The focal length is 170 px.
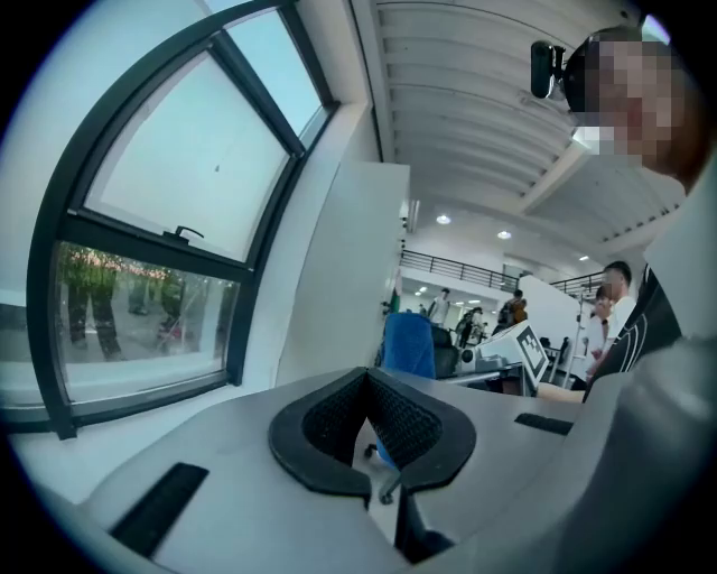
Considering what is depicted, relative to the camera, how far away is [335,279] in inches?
31.27

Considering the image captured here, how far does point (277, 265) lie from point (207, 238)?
0.376 m

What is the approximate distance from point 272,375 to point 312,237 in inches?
30.51

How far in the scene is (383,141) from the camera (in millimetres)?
1432

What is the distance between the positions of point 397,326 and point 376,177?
0.925 metres

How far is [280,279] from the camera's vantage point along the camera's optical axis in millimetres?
857

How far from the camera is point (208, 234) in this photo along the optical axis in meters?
0.603

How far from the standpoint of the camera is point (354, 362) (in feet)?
2.369

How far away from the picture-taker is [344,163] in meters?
0.892

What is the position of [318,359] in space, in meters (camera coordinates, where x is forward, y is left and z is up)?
(0.757, 0.209, -0.360)

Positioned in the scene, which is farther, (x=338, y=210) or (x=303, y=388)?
(x=338, y=210)

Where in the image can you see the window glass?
(147, 324)

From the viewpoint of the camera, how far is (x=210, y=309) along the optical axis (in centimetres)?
76.3

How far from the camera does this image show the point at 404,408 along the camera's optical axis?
69mm

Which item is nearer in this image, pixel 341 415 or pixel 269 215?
pixel 341 415

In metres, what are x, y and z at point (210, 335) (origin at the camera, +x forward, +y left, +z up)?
(0.773, 0.893, -0.303)

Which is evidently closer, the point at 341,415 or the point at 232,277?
the point at 341,415

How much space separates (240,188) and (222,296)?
2.000ft
